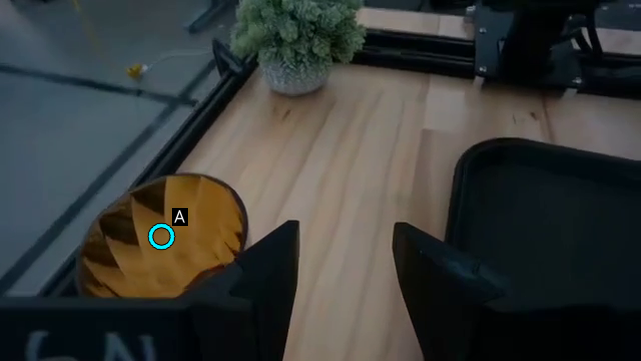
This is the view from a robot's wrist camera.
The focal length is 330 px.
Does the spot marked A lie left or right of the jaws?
left
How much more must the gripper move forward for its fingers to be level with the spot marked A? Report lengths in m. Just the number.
0.08
